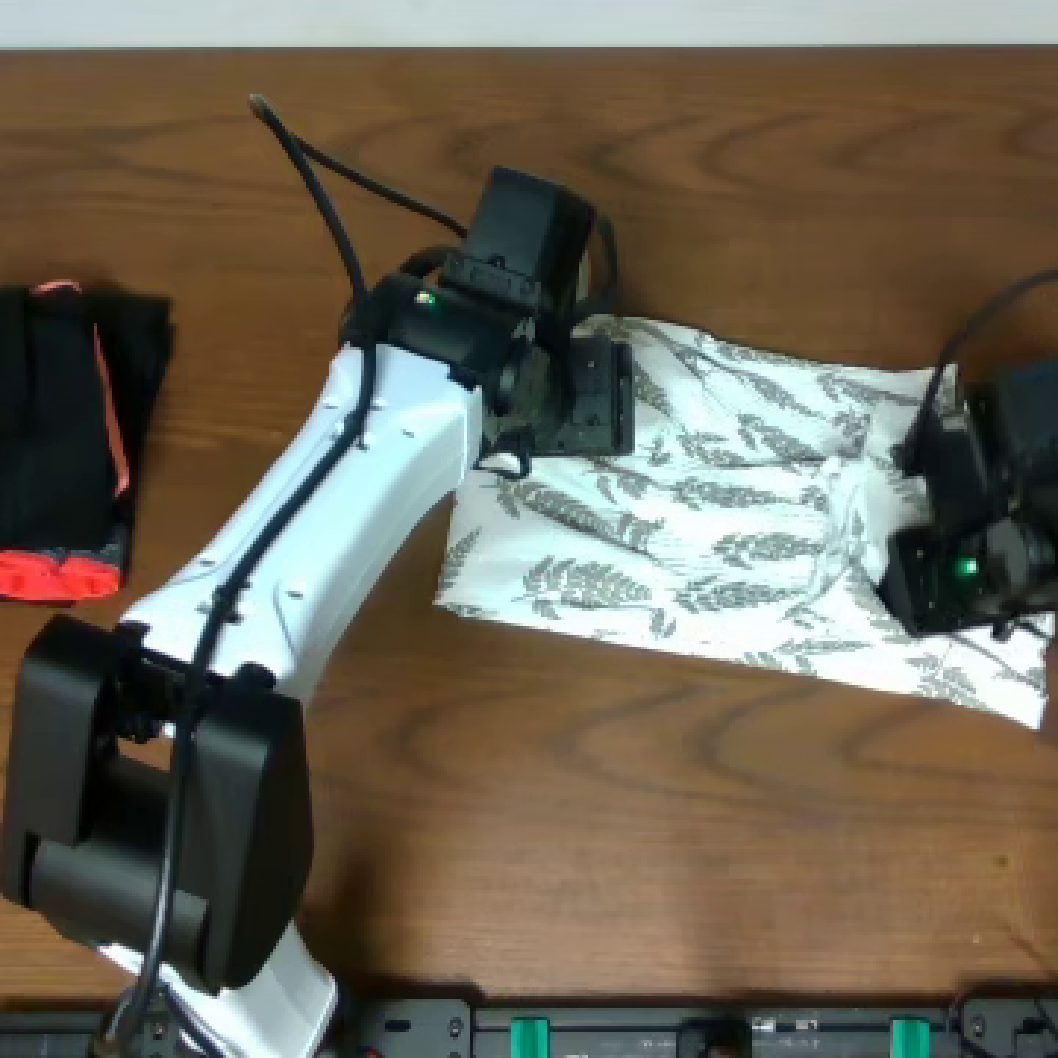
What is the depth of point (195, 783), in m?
0.439
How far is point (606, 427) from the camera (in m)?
0.757
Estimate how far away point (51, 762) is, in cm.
45.1
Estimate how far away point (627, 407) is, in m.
0.775
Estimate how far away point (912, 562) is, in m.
0.801
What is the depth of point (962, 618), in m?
0.804
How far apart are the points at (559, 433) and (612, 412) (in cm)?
3.3
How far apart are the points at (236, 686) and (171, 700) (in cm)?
4.1
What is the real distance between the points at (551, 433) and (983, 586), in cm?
26.1
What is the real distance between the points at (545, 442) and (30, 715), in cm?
36.8
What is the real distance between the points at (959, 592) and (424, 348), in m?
0.373
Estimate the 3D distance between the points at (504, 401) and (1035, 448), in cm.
28.8
